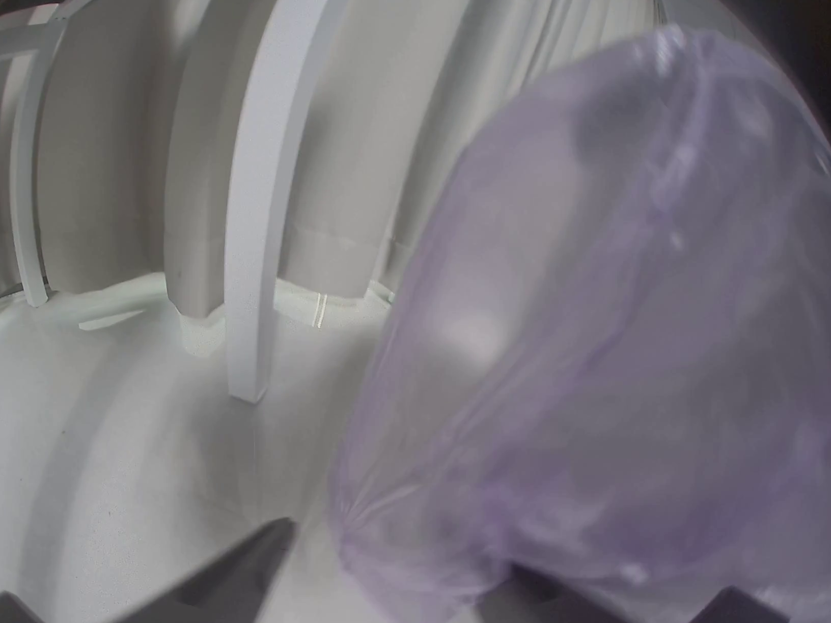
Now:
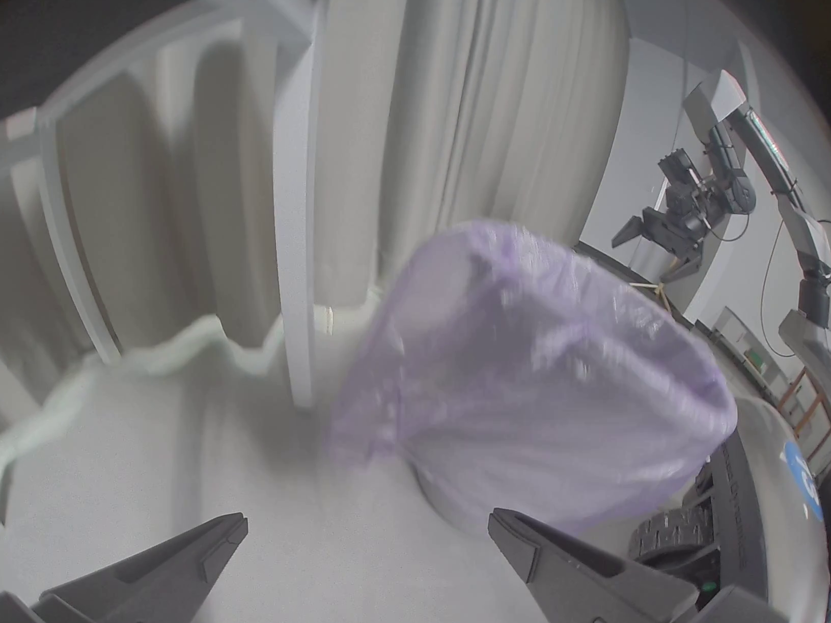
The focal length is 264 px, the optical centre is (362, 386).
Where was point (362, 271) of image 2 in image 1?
[368, 253]
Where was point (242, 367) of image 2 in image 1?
[180, 341]
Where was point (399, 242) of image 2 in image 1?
[421, 232]
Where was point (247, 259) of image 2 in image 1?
[212, 185]
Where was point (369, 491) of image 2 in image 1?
[314, 582]
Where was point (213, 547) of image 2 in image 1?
on the gripper
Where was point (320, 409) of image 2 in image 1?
[264, 423]
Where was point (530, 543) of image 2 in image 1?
on the gripper
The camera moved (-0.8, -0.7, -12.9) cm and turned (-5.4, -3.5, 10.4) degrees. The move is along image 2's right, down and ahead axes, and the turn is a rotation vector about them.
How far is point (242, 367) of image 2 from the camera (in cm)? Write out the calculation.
Same point in image 1: (180, 341)
Lens distortion: too large to triangulate
Depth ≈ 38.3 cm
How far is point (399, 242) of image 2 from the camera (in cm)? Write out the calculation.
Same point in image 1: (421, 232)
Lens distortion: too large to triangulate
Depth ≈ 46.0 cm
